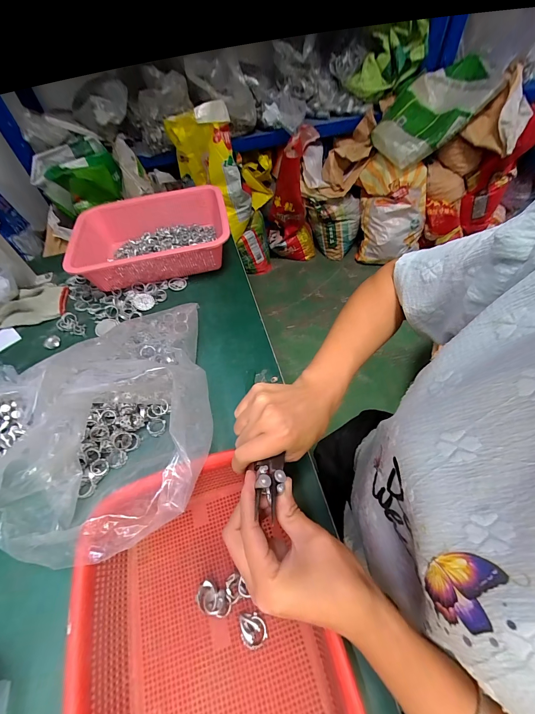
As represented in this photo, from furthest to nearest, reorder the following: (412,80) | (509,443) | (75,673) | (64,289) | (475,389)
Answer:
(412,80)
(64,289)
(75,673)
(475,389)
(509,443)

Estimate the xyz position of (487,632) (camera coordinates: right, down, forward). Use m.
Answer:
(0.114, 0.143, 0.154)

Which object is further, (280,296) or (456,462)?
(280,296)

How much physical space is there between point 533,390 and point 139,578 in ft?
1.288

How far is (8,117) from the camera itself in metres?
1.126

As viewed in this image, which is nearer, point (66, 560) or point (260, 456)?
point (260, 456)

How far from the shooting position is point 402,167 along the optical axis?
4.595ft

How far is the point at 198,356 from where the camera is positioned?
483mm

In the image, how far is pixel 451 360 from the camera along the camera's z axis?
226mm

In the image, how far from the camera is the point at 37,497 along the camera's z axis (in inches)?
12.76

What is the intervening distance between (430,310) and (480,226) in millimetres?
1787

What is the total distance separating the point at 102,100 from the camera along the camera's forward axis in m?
1.101

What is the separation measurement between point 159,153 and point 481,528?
1.717 meters

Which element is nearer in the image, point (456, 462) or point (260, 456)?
point (456, 462)

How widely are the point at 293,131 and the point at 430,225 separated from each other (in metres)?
0.889

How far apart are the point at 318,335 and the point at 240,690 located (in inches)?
49.03

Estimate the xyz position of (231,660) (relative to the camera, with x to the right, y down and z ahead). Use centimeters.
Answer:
(-3.3, 28.3, 27.7)

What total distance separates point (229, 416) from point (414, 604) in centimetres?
28.3

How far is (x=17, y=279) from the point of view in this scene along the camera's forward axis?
1.937 feet

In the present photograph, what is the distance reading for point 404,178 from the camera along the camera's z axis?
147.3cm

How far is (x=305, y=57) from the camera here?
4.555ft

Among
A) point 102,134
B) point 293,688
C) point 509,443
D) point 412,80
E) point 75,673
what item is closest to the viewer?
point 509,443

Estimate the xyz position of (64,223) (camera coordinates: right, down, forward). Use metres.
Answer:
(-0.926, -0.608, 1.356)
